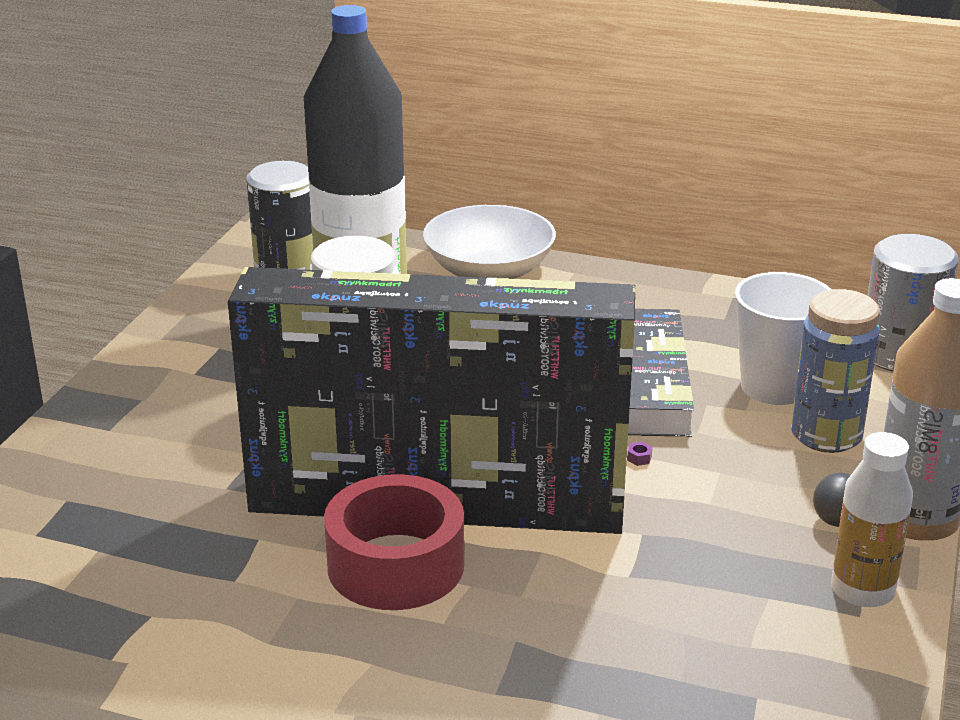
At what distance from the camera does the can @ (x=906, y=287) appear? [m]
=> 1.4 m
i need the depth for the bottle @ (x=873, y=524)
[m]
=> 1.1 m
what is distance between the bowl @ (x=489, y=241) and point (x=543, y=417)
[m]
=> 0.5 m
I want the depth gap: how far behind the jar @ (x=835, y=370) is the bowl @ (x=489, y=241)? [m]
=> 0.4 m
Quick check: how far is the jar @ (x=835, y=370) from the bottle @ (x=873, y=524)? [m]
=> 0.2 m
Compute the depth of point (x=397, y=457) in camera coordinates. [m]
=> 1.2 m
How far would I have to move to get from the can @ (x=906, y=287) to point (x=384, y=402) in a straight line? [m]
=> 0.5 m
